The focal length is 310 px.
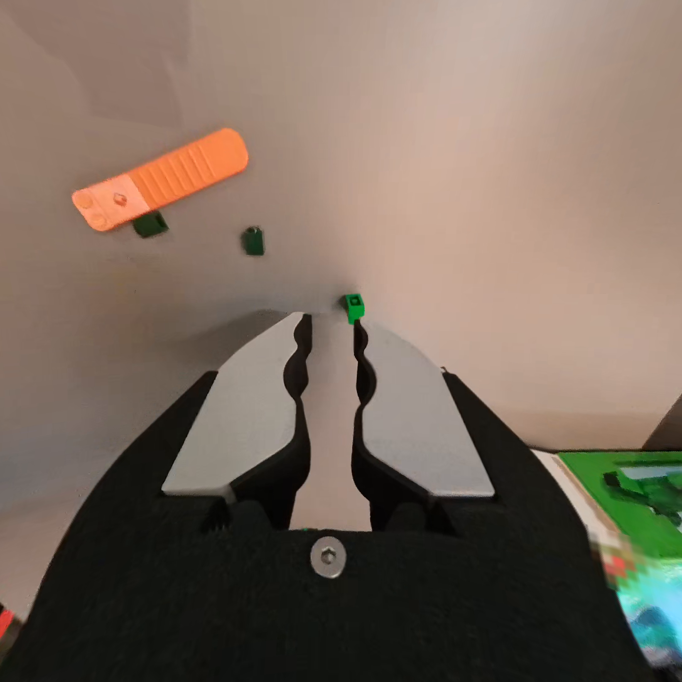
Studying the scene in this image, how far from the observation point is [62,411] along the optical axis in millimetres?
184

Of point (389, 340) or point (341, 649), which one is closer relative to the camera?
point (341, 649)

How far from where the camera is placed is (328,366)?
0.187 m

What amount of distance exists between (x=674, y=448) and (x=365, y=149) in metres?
0.332

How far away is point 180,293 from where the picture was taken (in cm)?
15.6

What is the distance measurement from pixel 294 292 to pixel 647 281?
196 millimetres

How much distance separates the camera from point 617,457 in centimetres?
24.3

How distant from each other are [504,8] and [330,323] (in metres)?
0.142

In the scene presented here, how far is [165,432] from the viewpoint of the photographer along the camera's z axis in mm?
73

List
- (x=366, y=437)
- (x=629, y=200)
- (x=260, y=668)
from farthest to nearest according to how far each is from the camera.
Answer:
(x=629, y=200) → (x=366, y=437) → (x=260, y=668)

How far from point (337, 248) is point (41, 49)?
0.419 feet

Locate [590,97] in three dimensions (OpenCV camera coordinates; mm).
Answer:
(103, -101, 132)

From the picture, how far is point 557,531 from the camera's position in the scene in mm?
58

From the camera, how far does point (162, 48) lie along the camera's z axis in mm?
111

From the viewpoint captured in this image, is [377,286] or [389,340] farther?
[377,286]

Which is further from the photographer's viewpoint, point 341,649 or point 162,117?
point 162,117

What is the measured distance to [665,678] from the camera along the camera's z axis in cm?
72.1

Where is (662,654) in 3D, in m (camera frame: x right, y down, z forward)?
(0.279, 0.272, 0.278)

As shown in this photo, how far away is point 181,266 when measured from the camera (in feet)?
0.489

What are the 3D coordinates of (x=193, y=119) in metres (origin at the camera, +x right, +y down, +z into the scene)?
(-0.059, -0.088, 0.122)

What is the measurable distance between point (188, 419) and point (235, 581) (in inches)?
1.63

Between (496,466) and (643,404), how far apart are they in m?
0.243

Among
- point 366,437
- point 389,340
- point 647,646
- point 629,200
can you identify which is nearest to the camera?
point 366,437
